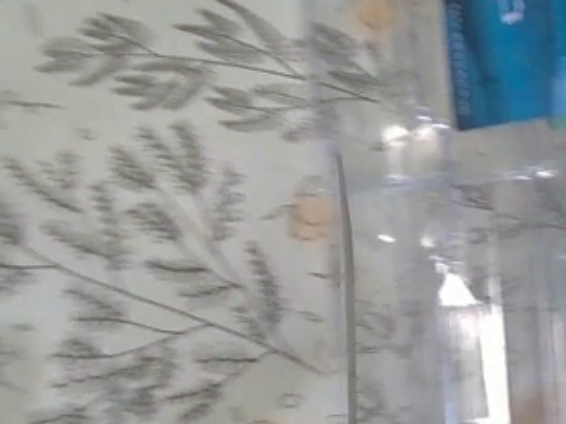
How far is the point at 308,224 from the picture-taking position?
219 mm

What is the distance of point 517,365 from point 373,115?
0.086 m

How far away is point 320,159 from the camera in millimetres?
218

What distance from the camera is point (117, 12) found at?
8.68 inches

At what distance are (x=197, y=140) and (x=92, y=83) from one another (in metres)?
0.034

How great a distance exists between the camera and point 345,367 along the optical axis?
220mm

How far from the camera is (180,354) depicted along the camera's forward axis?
224 millimetres

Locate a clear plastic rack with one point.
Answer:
(494,365)

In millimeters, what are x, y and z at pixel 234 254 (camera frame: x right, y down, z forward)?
(-14, 13, 222)

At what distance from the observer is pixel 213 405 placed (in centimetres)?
22.4

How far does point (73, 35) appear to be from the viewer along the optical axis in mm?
222

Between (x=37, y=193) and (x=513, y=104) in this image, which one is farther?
(x=37, y=193)

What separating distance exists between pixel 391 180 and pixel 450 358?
0.056 meters

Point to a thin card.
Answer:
[350,346]

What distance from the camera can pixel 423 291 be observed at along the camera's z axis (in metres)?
0.218

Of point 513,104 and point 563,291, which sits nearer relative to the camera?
point 513,104

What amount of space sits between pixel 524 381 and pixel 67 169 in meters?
0.149

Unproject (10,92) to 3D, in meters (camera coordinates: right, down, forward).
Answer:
(-0.078, -0.034, 0.224)
